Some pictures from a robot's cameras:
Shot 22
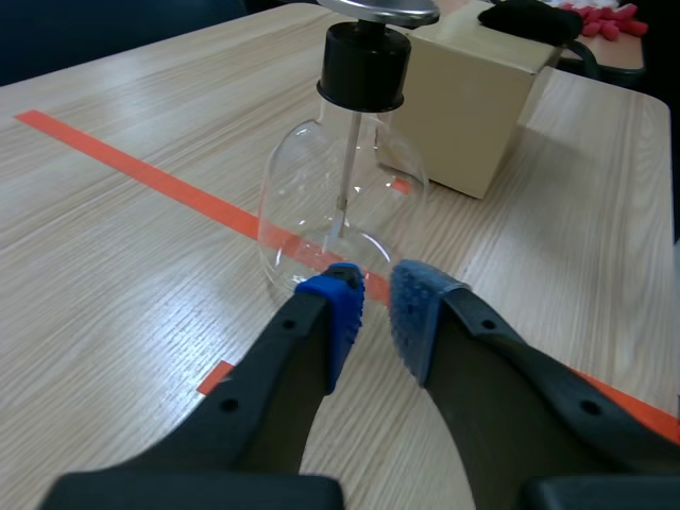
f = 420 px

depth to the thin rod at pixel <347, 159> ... 0.19 m
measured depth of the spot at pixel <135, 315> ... 0.23 m
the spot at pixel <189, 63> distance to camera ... 0.48 m
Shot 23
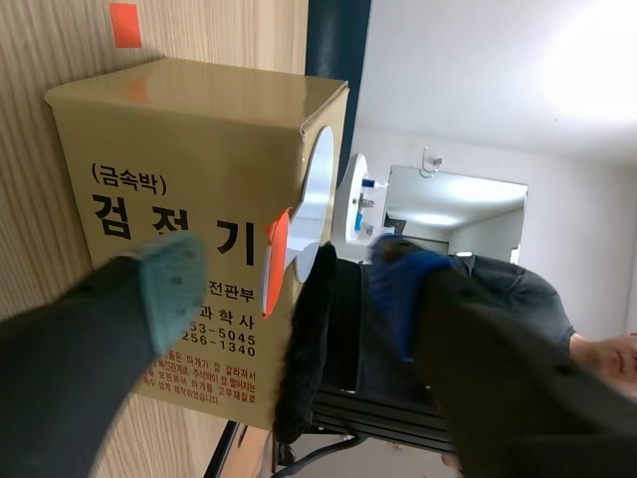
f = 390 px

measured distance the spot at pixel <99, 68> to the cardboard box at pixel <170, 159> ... 0.07 m
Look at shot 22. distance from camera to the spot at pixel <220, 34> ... 0.56 m
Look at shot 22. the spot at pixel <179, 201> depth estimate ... 0.30 m
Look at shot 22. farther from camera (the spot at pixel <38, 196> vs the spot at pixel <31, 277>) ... the spot at pixel <38, 196>
